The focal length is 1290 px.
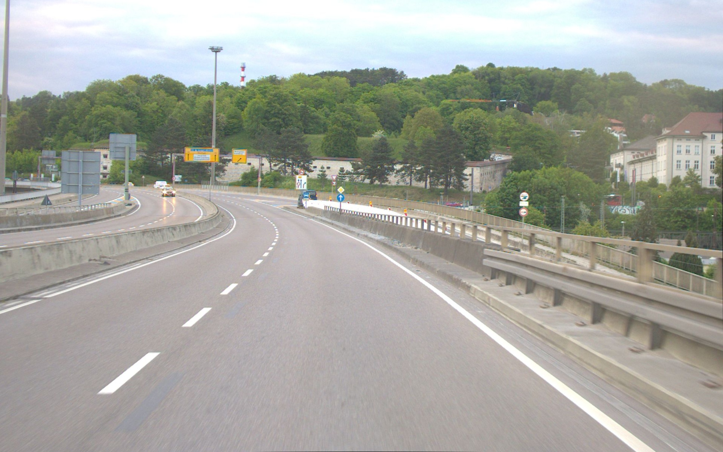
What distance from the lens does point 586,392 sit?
35.3 feet

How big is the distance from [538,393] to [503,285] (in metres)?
11.5

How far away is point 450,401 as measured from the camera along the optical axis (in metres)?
10.2

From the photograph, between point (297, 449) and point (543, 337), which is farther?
point (543, 337)

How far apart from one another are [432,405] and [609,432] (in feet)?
5.45

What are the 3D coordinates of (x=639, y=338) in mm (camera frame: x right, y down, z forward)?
(2912, 1207, 13379)

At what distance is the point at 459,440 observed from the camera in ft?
27.8

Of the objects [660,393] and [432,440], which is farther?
[660,393]

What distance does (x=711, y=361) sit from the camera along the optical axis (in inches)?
420

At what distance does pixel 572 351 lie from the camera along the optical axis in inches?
529

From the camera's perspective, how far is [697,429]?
8.61m

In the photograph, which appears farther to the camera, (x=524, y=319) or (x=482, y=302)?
(x=482, y=302)

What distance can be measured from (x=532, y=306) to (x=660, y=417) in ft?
27.0

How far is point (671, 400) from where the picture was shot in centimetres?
944

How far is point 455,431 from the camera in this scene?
883 cm

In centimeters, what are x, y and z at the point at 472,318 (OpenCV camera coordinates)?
(157, 134, 1787)

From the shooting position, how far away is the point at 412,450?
8.23 meters

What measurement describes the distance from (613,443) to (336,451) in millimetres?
1808

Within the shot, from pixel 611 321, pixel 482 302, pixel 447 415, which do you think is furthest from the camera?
pixel 482 302

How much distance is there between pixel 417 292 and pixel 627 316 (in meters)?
9.06

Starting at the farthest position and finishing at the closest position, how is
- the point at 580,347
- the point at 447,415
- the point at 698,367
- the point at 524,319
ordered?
1. the point at 524,319
2. the point at 580,347
3. the point at 698,367
4. the point at 447,415

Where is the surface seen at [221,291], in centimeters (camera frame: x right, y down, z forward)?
(-246, 125, 2310)

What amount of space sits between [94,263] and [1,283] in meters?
8.56
